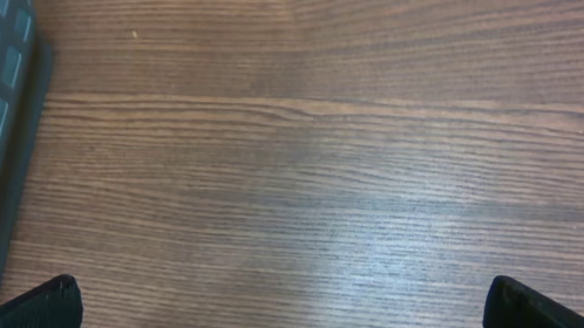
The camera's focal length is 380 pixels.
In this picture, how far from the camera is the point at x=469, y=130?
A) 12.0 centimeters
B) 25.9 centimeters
B
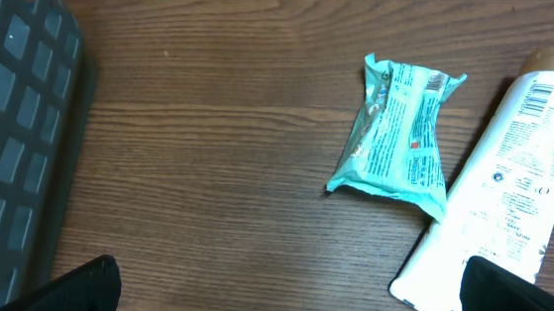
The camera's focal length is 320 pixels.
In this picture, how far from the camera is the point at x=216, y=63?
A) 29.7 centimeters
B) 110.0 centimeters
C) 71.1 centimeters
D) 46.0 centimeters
A
